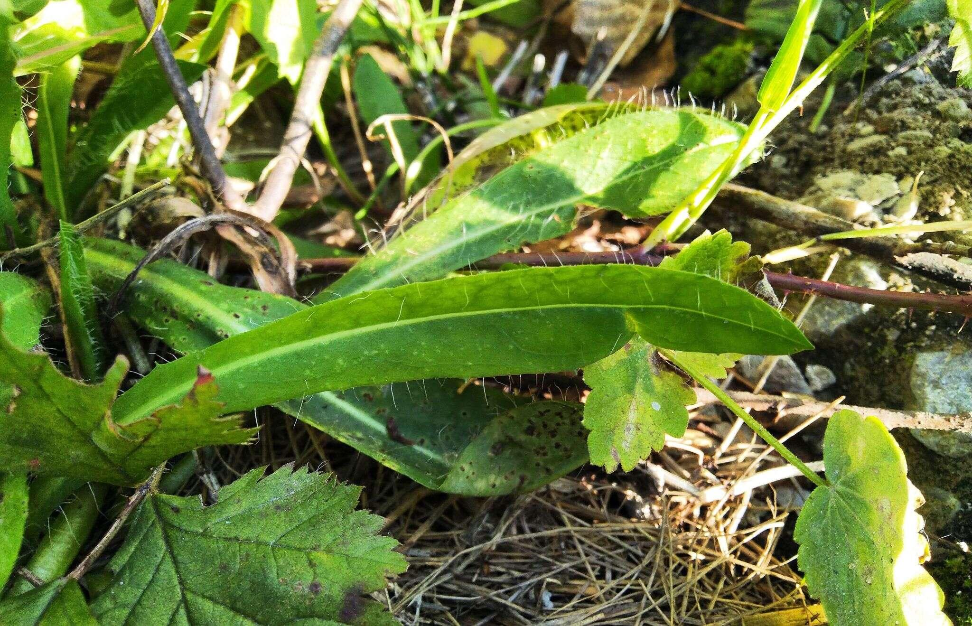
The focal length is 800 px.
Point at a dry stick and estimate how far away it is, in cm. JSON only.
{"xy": [117, 522], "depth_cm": 13.4}
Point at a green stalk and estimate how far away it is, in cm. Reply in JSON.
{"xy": [743, 416], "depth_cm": 13.4}
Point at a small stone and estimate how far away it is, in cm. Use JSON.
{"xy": [777, 376], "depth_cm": 17.2}
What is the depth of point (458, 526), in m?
0.16
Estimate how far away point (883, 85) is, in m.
0.19
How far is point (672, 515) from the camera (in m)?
0.16
